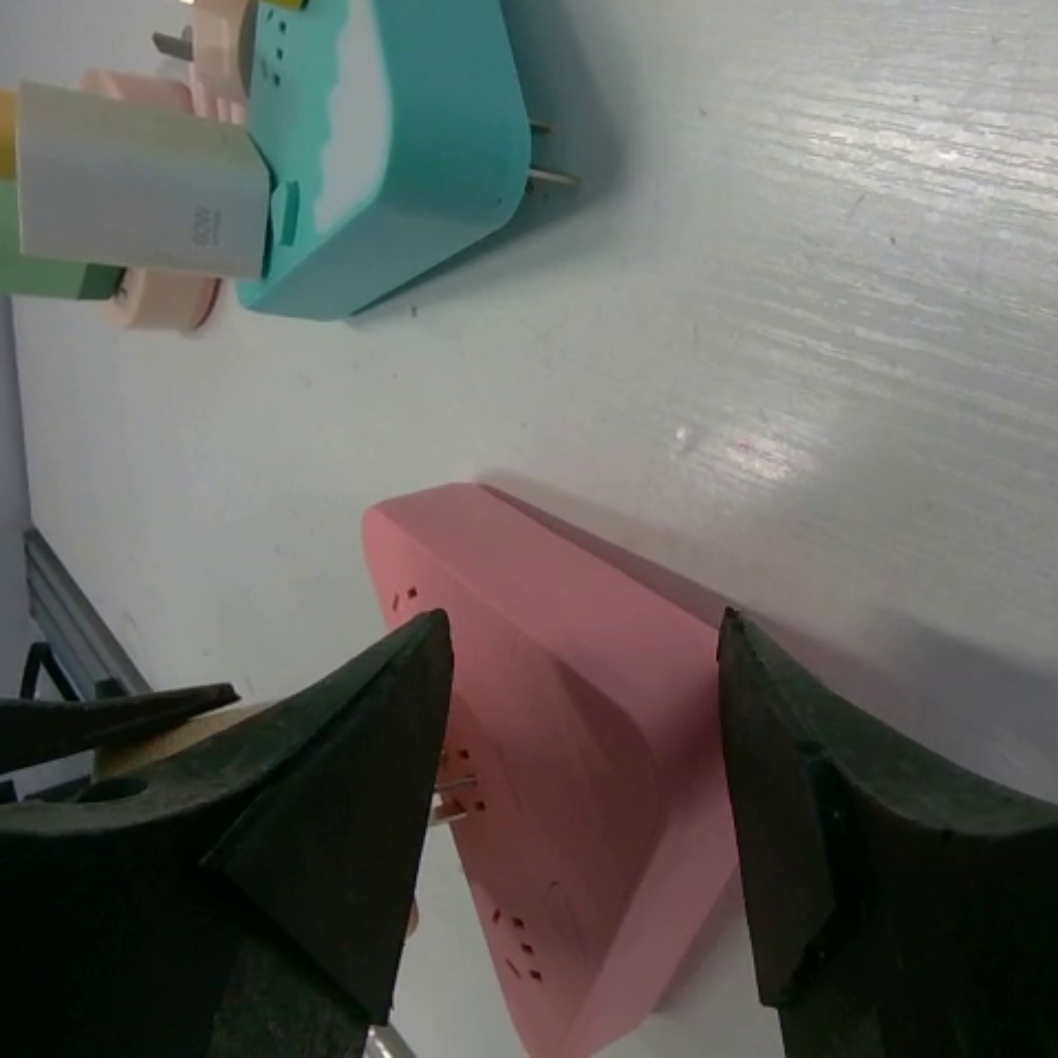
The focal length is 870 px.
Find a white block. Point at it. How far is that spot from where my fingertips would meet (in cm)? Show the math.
Where the fingertips would meet: pixel (582, 633), depth ≈ 14.9 cm
White block: pixel (133, 188), depth ≈ 20.9 cm
Ahead = object depth − fingertip depth = 20.9 − 14.9 = 6.0 cm
Right of the fingertips ≈ -11.2 cm
Down from the fingertips ≈ -10.0 cm
Straight-line distance = √(ahead² + right² + down²) = √(6.0² + (-11.2)² + (-10.0)²) = 16.2 cm
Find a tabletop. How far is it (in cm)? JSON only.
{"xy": [948, 331], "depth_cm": 14.5}
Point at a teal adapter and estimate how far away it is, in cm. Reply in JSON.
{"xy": [397, 133], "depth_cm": 16.4}
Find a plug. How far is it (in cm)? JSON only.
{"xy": [34, 241], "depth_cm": 20.5}
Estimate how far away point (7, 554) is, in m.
0.67
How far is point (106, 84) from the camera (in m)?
0.32
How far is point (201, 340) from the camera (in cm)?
37.1
